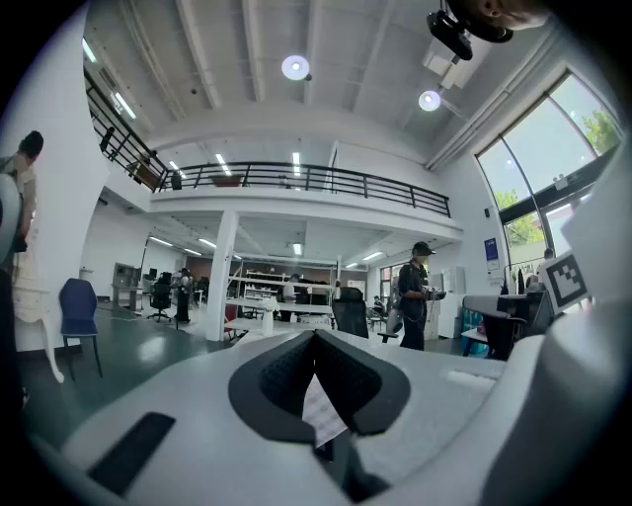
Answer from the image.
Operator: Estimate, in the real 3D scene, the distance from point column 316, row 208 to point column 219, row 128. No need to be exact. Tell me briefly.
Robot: Point column 219, row 128 lies at a distance from point column 316, row 208 of about 4.0 m.
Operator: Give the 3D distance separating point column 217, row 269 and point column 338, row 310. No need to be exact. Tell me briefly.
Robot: distance from point column 217, row 269 to point column 338, row 310 is roughly 2.1 m
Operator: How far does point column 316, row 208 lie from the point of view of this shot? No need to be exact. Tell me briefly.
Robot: The range from the camera to point column 316, row 208 is 2.6 m.
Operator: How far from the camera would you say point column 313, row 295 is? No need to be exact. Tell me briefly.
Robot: The distance between the lens and point column 313, row 295 is 3.2 m.
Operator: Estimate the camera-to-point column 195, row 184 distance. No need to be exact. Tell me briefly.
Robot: From the lens, point column 195, row 184 is about 2.8 m away.
